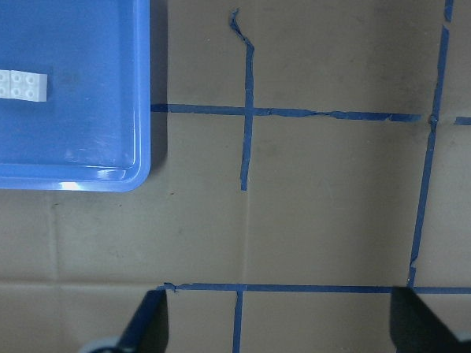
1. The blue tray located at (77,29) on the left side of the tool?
yes
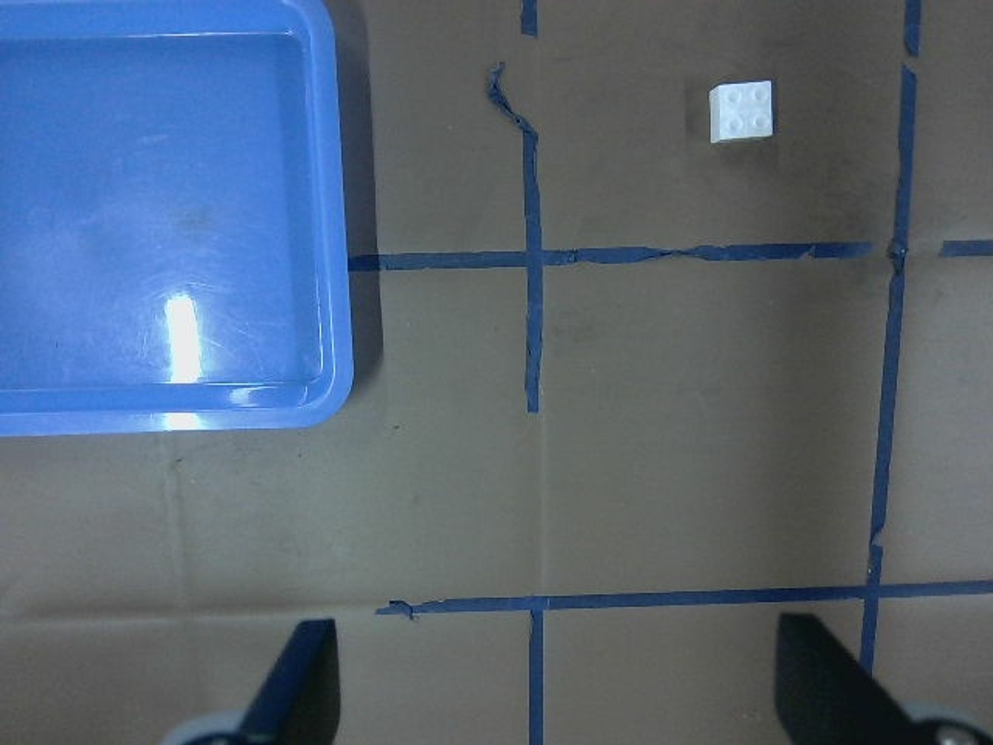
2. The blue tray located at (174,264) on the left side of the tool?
yes
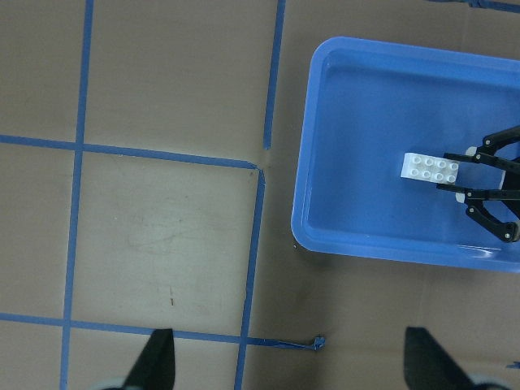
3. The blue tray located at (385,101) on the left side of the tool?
no
